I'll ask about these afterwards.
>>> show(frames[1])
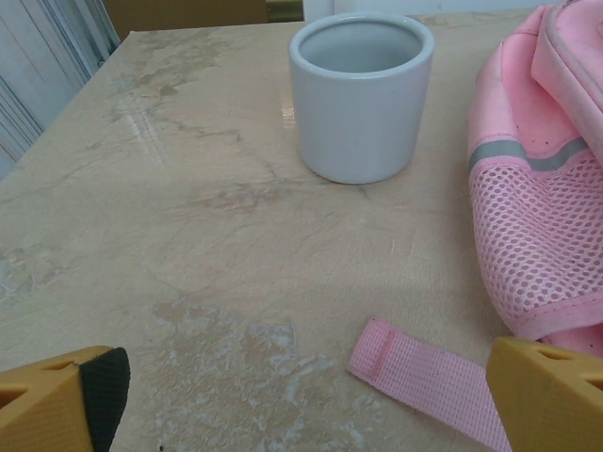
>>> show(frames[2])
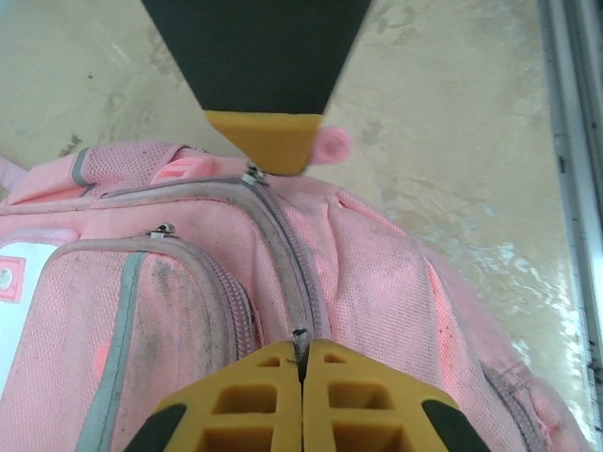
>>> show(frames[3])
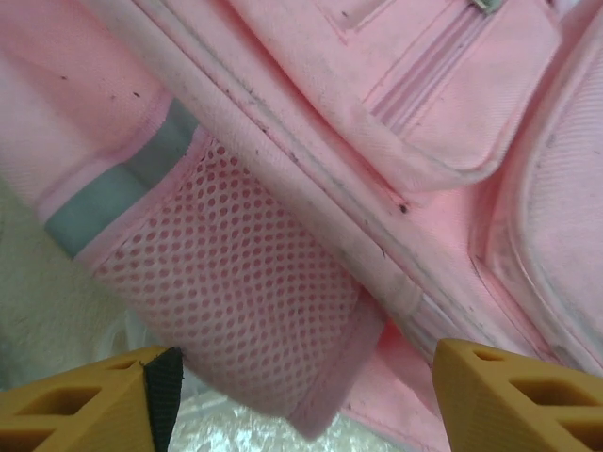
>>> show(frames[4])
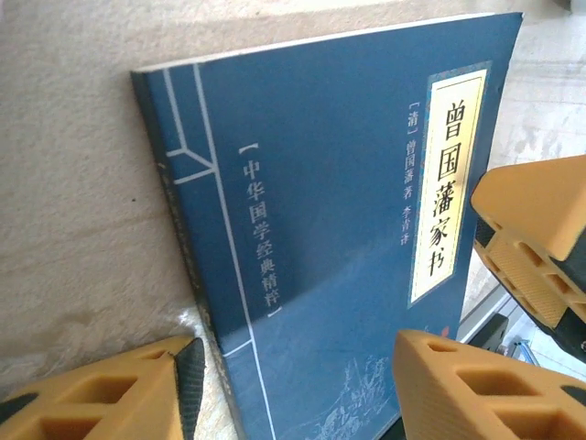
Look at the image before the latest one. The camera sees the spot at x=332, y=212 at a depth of 10 cm.
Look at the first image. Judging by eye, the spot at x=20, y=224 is 24 cm from the camera.
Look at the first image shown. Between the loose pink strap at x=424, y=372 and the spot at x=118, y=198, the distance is 21 cm.
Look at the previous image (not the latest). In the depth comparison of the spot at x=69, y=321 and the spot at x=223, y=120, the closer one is the spot at x=223, y=120.
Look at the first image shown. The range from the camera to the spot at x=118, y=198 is 24 cm.
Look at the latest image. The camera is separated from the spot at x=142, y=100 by 7 cm.
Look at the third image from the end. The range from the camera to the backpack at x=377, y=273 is 14 cm.
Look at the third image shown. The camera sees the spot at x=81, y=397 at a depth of 7 cm.
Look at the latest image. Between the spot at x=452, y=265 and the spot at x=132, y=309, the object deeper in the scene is the spot at x=452, y=265.
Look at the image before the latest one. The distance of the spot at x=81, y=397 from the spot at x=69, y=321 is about 6 cm.
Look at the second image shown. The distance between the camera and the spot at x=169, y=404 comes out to 6 cm.
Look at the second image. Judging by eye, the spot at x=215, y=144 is 33 cm from the camera.
